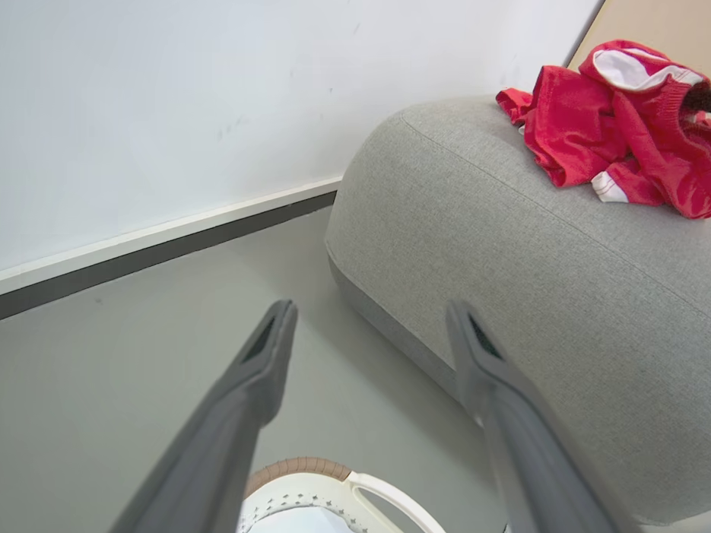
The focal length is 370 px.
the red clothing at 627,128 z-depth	35.6 cm
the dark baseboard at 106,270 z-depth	52.8 cm
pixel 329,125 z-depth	70.6 cm
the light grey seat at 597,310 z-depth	33.7 cm
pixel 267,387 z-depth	8.3 cm
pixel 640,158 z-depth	34.8 cm
